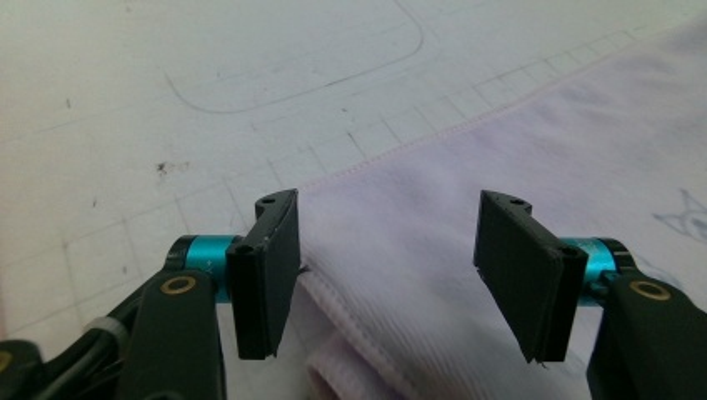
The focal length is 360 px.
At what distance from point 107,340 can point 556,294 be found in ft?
0.280

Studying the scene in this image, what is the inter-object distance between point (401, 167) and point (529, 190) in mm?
60

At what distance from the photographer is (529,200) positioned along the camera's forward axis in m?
0.163

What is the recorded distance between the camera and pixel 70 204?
0.136 metres

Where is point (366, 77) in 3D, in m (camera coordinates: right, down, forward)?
(0.006, -0.065, 0.191)

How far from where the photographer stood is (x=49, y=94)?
162 millimetres

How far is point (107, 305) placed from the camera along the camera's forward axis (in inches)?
4.72

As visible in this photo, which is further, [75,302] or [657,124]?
[657,124]

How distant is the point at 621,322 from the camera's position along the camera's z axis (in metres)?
0.061

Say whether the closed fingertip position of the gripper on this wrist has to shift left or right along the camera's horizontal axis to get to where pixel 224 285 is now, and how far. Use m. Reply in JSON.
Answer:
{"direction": "left", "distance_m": 0.037}

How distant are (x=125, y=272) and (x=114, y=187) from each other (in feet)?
0.123

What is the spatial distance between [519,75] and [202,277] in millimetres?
205

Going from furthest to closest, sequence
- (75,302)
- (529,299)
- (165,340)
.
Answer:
(75,302)
(529,299)
(165,340)

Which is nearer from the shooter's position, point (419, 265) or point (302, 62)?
point (419, 265)

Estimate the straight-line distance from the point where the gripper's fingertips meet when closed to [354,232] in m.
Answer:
0.019

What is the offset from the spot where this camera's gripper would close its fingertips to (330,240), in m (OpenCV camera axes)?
(-0.017, 0.006, 0.009)

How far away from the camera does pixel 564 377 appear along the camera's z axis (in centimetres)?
10.2

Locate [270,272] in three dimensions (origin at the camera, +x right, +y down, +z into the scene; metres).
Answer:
(-0.017, 0.015, 0.074)

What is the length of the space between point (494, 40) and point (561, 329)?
199 millimetres

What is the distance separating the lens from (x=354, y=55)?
199 mm

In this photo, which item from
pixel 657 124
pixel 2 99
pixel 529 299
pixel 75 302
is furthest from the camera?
pixel 657 124

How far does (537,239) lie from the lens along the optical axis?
7.6 centimetres

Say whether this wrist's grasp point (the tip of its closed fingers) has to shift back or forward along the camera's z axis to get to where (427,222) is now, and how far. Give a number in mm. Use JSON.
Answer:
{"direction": "forward", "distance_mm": 29}

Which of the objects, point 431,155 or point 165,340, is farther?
point 431,155

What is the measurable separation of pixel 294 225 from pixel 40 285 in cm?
9.6

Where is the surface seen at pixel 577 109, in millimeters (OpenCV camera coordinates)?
(124, -50, 198)

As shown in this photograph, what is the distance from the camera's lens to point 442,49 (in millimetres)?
211
